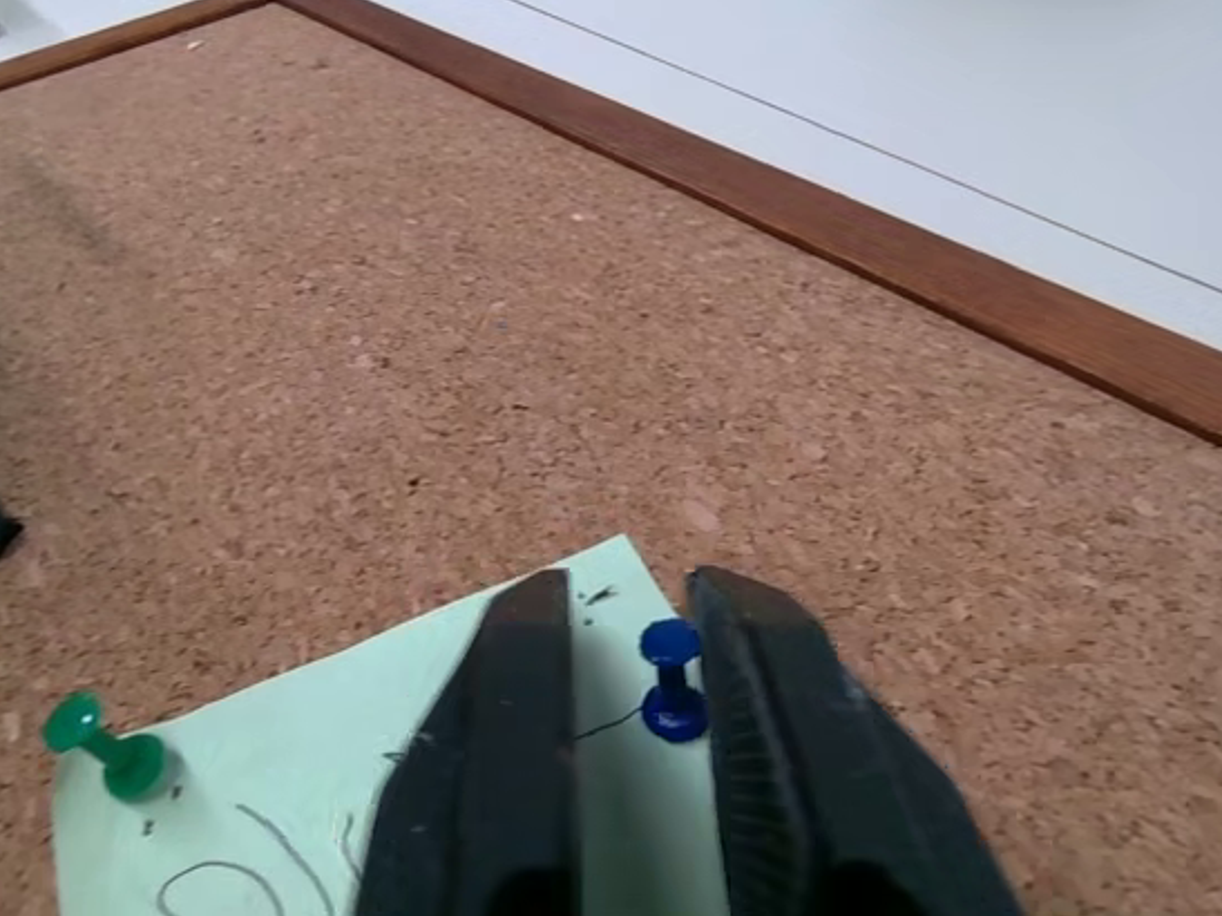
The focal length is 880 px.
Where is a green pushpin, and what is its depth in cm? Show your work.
Position in the image: (137, 762)
Endpoints: (57, 709), (161, 786)
Size in pixels = √((161 − 57)² + (786 − 709)²) = 129 px
Real size ≈ 1.4 cm
Depth = focal length × real size / size in pixels = 880 × 1.4 / 129 = 9.6 cm
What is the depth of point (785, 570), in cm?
11.4
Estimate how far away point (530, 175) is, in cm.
19.2
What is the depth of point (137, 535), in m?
0.128
